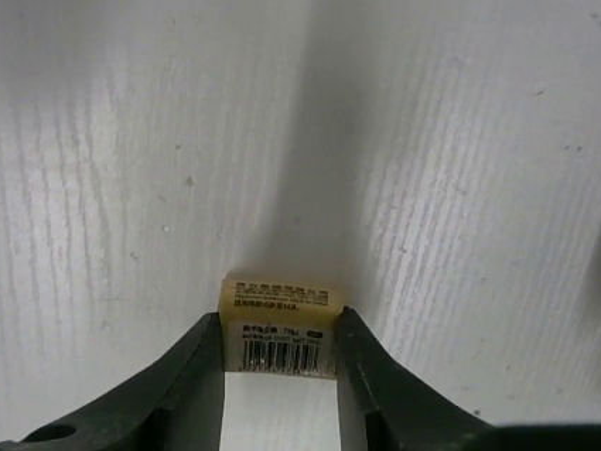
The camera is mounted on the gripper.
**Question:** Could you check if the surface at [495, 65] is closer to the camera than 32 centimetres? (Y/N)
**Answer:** Y

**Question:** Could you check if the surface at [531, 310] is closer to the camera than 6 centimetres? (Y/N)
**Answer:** N

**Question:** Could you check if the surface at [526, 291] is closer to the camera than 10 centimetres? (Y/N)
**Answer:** N

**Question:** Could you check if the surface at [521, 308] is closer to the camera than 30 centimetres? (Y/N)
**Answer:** Y

